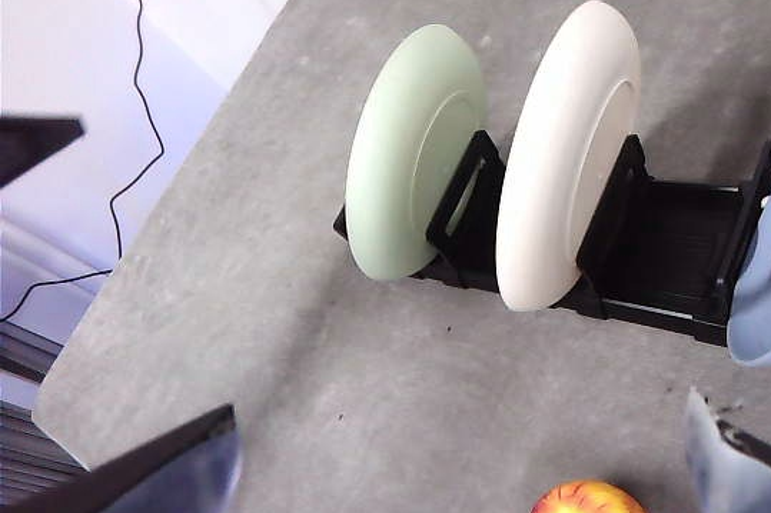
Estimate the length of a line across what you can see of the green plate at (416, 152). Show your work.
Actual span ≈ 18.8 cm
Opposite edges: (365, 275), (453, 30)
Span in pixels = sqrt((453 - 365)^2 + (275 - 30)^2) = 260 px
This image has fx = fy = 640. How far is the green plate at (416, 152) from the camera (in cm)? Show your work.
Depth = focal length * actual span / span in pixels = 640 * 18.8 / 260 = 46.3 cm
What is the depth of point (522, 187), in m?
0.344
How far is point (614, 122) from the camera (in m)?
0.419
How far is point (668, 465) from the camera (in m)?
0.410
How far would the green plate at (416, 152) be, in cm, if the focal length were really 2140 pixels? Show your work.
Depth = focal length * actual span / span in pixels = 2140 * 18.8 / 260 = 154.7 cm
